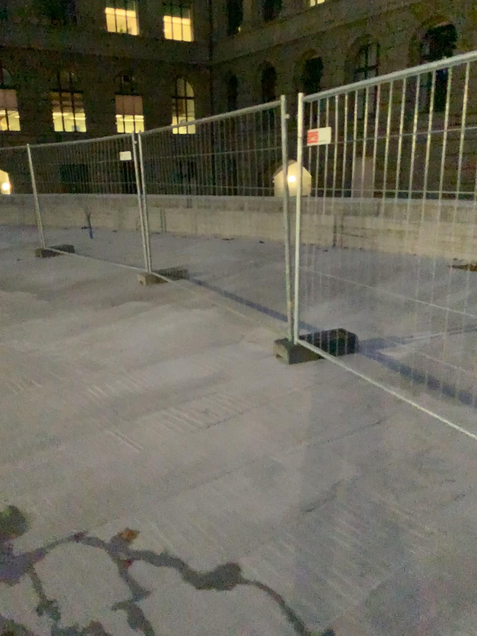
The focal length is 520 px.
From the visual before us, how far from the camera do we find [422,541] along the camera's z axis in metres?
2.12

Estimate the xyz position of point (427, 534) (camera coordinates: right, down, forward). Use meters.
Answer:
(0.78, 0.92, 2.16)

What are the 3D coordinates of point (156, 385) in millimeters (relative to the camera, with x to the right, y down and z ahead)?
(-586, 536, 3783)

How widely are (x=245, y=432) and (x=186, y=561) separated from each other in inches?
43.0

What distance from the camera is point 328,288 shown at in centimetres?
369

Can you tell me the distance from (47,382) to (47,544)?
1857mm

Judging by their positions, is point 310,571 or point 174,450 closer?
point 310,571

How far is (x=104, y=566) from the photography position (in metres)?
2.05

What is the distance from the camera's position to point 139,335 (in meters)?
4.81

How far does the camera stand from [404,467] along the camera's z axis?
264cm

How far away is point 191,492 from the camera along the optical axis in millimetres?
2516

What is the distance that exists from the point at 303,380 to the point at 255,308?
1147 millimetres

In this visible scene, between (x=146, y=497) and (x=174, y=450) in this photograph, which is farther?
(x=174, y=450)

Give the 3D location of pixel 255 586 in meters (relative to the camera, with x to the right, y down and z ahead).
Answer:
(0.07, 1.02, 1.93)

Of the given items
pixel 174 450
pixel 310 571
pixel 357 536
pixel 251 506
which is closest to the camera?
pixel 310 571

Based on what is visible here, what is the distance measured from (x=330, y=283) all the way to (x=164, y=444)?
159 centimetres

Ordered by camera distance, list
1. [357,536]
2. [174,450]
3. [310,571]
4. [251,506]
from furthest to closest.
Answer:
[174,450], [251,506], [357,536], [310,571]

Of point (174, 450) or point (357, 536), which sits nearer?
point (357, 536)

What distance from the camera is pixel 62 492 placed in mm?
2531

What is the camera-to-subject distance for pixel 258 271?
4.60 m

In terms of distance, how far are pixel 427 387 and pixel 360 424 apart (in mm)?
771

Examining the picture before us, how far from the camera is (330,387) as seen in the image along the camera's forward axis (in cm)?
366

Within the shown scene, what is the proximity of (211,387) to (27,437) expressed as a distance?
4.10 feet
